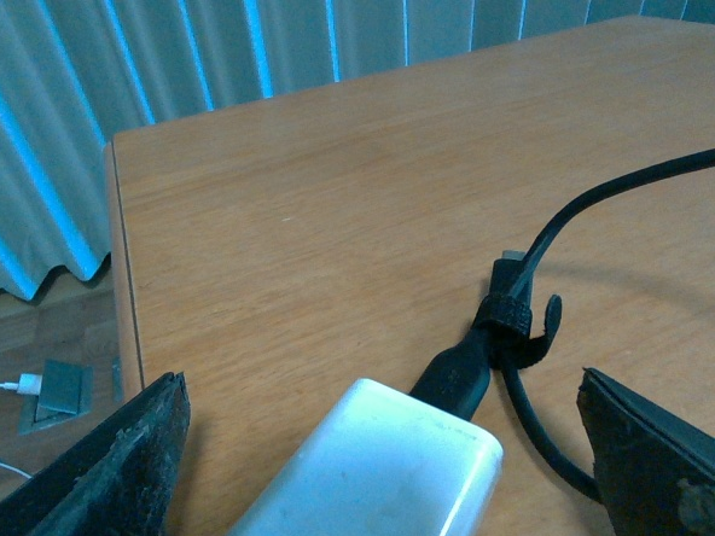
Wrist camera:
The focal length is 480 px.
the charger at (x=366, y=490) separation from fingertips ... 1.9 cm
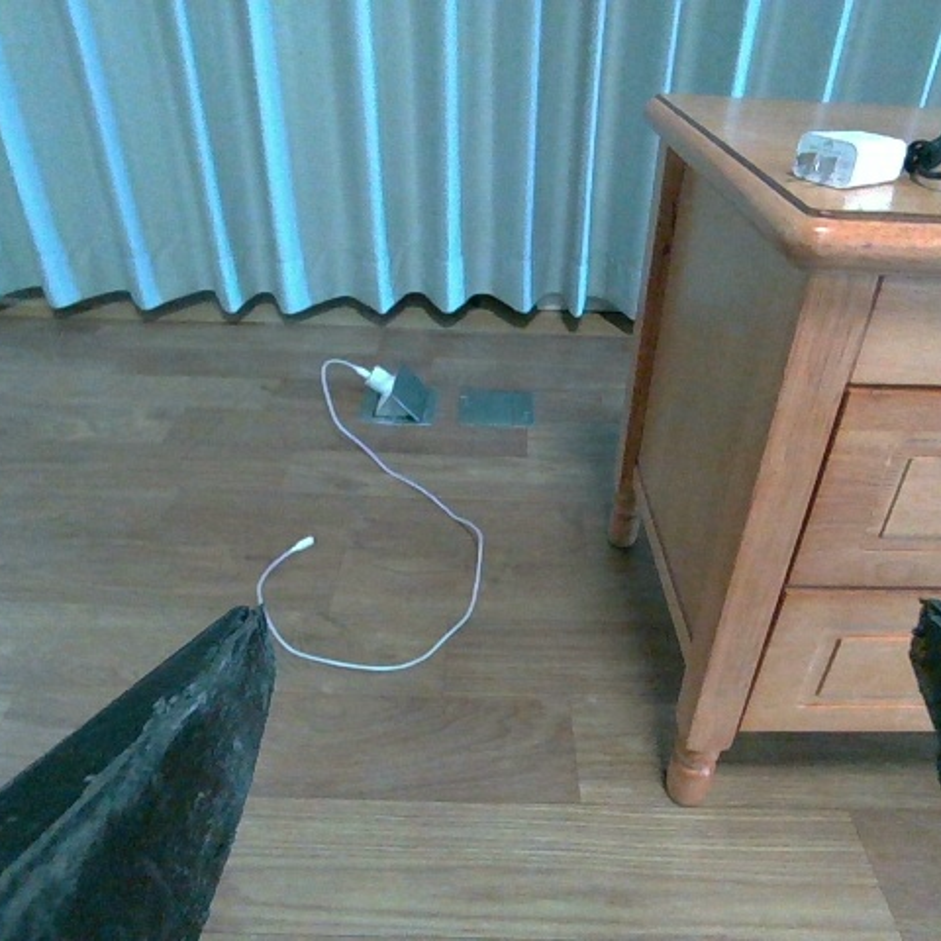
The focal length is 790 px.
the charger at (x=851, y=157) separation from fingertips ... 38.9 cm
